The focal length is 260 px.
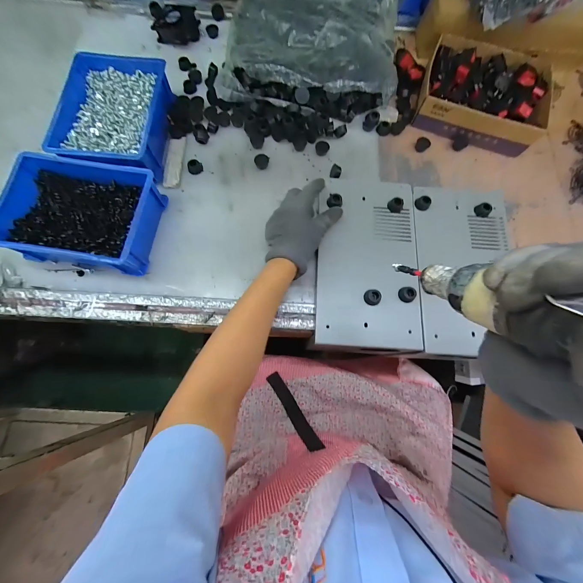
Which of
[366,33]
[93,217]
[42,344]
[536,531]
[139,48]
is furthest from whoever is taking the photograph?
[42,344]

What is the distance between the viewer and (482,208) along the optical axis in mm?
421

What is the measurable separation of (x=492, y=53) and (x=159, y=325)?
2.457ft

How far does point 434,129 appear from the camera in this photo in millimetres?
475

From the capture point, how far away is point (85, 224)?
0.40 metres

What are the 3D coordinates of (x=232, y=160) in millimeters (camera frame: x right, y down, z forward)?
(-103, -227, 453)

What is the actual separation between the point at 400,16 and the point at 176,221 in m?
0.62

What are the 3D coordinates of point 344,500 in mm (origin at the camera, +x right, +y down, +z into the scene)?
(44, 172, 216)

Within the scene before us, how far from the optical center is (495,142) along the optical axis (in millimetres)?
454

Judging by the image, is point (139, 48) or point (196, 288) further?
point (139, 48)

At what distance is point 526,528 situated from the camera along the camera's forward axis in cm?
22.4

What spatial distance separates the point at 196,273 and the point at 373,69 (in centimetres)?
44.3

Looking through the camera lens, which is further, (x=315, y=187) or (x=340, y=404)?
(x=340, y=404)

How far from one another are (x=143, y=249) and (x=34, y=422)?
3.132 ft

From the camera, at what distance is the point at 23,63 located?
1.578 ft

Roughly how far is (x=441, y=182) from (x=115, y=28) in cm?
69.5

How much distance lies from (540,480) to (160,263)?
1.627 feet

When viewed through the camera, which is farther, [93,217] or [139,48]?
[139,48]

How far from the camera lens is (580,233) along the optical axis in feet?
1.45

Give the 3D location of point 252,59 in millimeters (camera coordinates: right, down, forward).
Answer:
(-65, -383, 432)

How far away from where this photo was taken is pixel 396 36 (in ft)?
1.74

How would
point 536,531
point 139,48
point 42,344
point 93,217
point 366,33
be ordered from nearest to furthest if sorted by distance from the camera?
point 536,531 < point 93,217 < point 366,33 < point 139,48 < point 42,344

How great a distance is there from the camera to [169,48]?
0.51m
